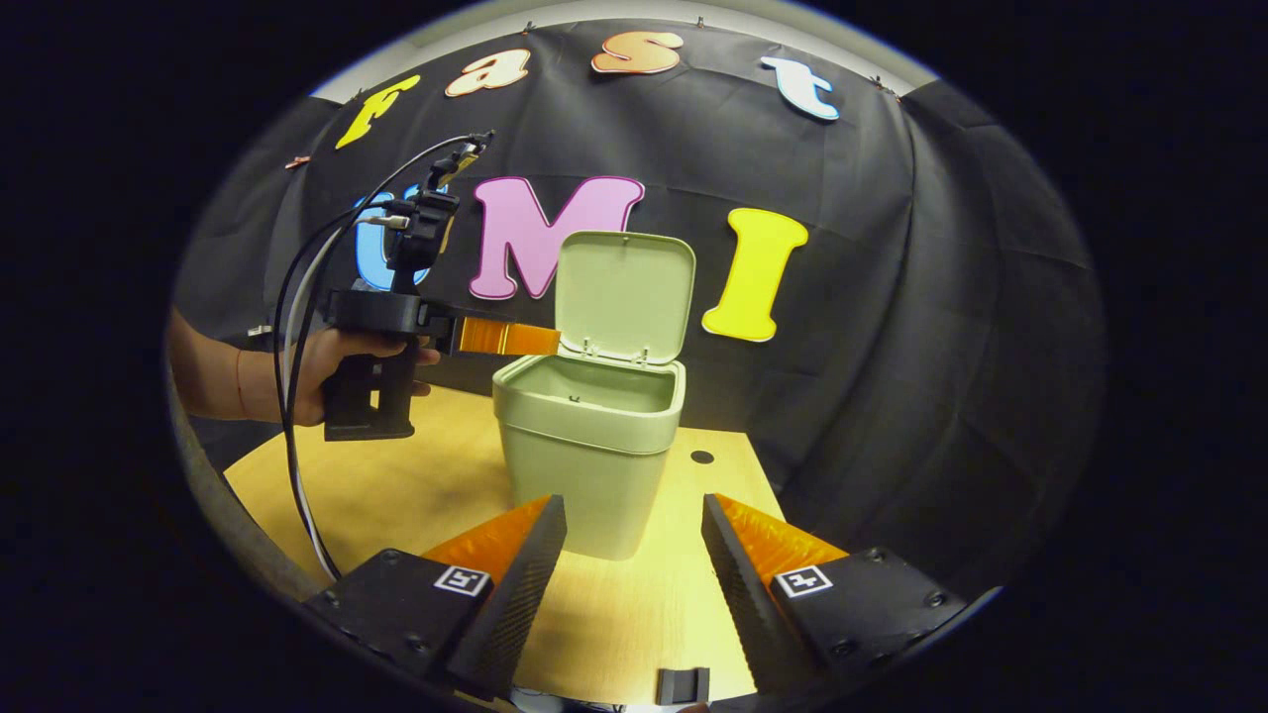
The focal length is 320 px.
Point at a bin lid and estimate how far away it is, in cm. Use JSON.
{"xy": [627, 270], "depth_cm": 41.6}
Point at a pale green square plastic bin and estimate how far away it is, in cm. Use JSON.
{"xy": [605, 444], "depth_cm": 27.3}
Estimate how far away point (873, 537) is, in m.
0.527
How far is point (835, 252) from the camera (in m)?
0.516
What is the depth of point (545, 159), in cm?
47.0
